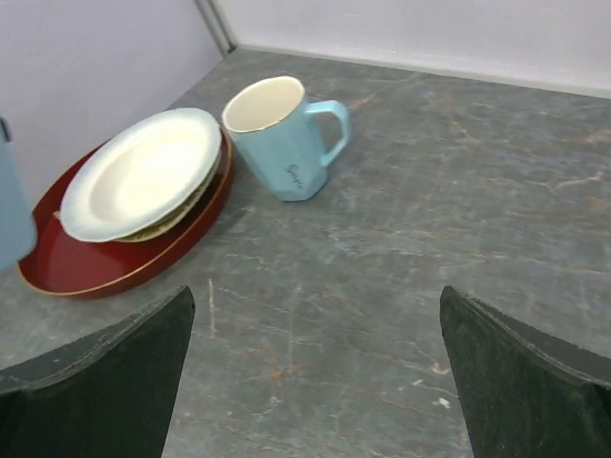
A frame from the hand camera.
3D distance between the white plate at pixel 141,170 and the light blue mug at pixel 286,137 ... 0.243 m
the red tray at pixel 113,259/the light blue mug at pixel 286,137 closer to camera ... the light blue mug
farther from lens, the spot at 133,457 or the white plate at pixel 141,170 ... the white plate at pixel 141,170
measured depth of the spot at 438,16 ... 0.522 m
